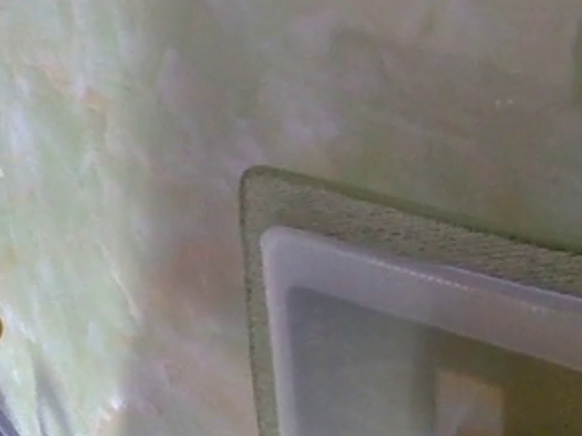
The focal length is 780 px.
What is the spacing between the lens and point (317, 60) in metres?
0.128

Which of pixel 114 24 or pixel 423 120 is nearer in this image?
pixel 423 120

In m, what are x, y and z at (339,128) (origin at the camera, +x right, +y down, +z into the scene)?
(0.008, -0.015, 0.129)

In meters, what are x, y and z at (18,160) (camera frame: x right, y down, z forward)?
(-0.094, -0.021, 0.286)

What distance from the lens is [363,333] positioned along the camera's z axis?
13.3cm

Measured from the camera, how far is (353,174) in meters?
0.130

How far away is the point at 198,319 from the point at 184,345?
0.053ft

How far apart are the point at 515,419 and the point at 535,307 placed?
1.8 cm

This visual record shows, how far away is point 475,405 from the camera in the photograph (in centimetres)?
11.4

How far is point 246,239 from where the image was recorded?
0.166m

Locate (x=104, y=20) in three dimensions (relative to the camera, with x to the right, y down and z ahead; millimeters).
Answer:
(-44, -48, 192)

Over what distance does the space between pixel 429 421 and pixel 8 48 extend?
19.4cm

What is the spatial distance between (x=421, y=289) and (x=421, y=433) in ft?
0.085

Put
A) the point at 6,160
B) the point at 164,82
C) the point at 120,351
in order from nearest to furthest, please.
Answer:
the point at 164,82 < the point at 120,351 < the point at 6,160

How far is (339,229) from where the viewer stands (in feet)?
0.448

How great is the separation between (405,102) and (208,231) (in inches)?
3.07

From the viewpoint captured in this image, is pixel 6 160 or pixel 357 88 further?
pixel 6 160

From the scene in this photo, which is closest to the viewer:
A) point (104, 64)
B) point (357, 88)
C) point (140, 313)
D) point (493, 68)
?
point (493, 68)

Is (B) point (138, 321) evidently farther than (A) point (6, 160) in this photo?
No

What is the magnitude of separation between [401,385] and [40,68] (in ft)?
0.527

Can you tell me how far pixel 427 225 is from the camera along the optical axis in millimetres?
117

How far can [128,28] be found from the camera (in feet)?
0.600

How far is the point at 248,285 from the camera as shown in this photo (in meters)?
0.171
